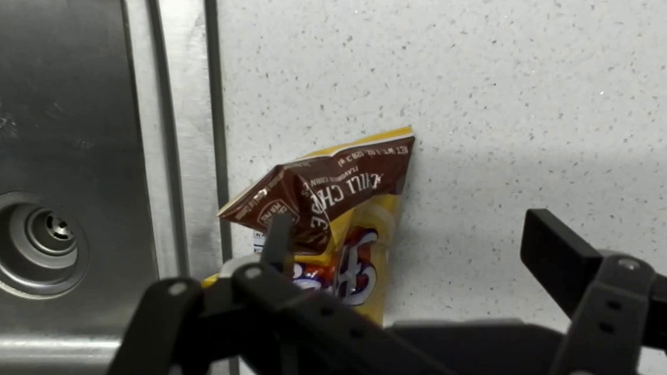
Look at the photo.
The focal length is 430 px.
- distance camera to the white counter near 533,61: 0.246 metres
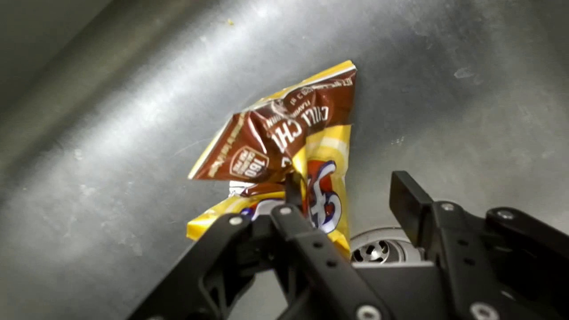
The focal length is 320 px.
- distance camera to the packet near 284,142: 0.170 metres
